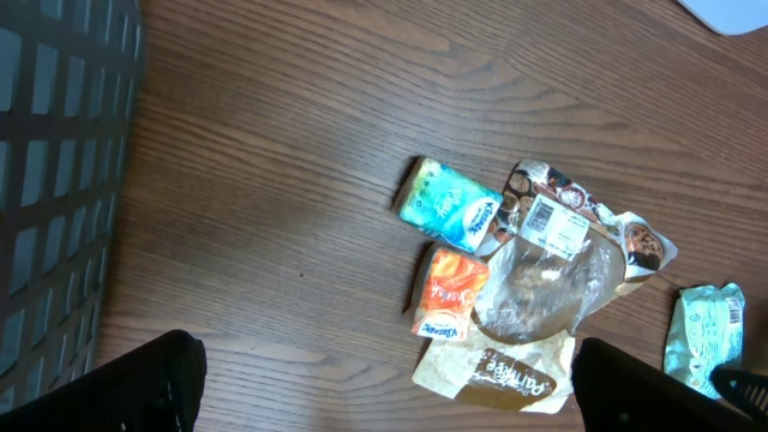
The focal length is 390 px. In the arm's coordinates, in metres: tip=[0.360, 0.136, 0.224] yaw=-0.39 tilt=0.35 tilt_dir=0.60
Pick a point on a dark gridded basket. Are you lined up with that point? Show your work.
Dark gridded basket: pixel (60, 180)
Going straight down, the gripper lands at: (330, 212)
Error right in the picture ≈ -0.129 m
Error up in the picture ≈ 0.036 m
Picture right, in the arm's axes = (cos(yaw), sin(yaw)) = (cos(-0.39), sin(-0.39)) = (0.925, -0.380)
Picture up, in the arm's axes = (-sin(yaw), cos(yaw)) = (0.380, 0.925)
Move = error right * picture right + error up * picture up = -0.129 * (0.925, -0.380) + 0.036 * (0.380, 0.925) = (-0.106, 0.082) m
Goal = tip + move = (0.360, 0.136) + (-0.106, 0.082) = (0.254, 0.218) m
Distance to move = sqrt((-0.106)^2 + 0.082^2) = 0.134 m
Lined up (within 0.02 m)? 0.134 >= 0.02, so no
